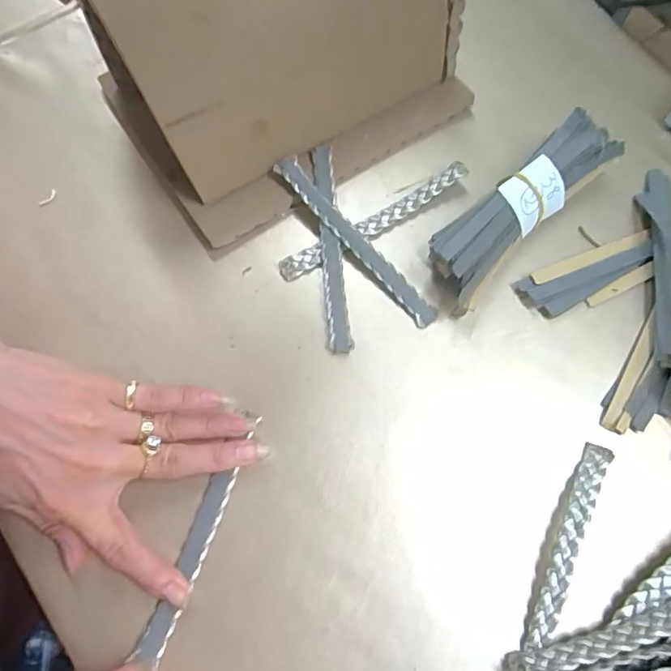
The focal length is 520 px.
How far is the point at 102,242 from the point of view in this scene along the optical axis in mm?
335

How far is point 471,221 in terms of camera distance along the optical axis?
29.6 cm

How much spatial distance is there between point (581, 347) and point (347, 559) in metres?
0.183

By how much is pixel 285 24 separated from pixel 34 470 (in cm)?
25.8

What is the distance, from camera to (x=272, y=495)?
28.4cm

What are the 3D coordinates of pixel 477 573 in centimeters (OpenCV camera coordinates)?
(7.4, 12.4, 27.2)

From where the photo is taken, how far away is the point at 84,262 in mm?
330

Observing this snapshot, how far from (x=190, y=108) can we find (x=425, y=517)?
252mm

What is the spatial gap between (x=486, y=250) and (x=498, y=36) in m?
0.197

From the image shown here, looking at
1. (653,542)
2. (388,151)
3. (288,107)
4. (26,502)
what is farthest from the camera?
(388,151)

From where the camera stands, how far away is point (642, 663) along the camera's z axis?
237mm

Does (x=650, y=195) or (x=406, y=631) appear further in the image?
(x=650, y=195)

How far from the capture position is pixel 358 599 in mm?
267

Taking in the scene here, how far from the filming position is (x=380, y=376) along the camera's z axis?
303mm

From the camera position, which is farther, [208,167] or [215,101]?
[208,167]

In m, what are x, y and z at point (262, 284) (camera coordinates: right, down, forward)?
(-0.045, -0.032, 0.322)

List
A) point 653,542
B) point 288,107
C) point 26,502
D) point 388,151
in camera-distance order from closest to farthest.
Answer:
point 26,502 < point 653,542 < point 288,107 < point 388,151

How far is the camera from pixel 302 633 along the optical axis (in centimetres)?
26.1

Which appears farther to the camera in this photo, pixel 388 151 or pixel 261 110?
pixel 388 151

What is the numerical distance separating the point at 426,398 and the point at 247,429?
10.3cm

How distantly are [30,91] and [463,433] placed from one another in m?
0.378

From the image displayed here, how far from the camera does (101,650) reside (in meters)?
0.259

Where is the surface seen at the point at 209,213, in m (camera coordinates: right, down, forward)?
(-0.079, -0.077, 0.328)
